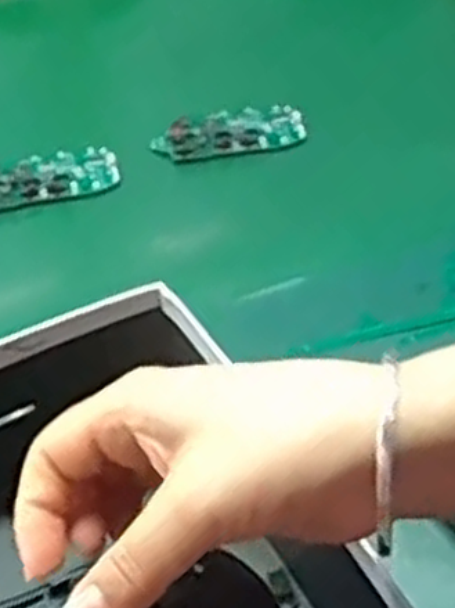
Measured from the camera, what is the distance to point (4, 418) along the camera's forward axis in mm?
466

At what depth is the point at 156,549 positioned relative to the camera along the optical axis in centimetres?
29.9

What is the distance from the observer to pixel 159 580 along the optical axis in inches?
11.83

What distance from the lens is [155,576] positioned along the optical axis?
11.84 inches

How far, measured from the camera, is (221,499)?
29.2 cm

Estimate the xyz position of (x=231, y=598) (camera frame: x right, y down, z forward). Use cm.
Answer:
(0.1, 9.3, 33.5)

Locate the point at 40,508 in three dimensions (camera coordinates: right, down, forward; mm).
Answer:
(-60, 65, 338)

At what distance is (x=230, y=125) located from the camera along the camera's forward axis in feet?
2.248

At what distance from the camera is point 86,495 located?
0.357m

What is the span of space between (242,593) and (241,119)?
0.410 metres

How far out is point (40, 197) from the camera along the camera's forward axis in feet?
2.105

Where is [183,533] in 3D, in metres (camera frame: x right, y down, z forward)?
(-0.012, 0.064, 0.296)

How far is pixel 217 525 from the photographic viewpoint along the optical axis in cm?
29.4
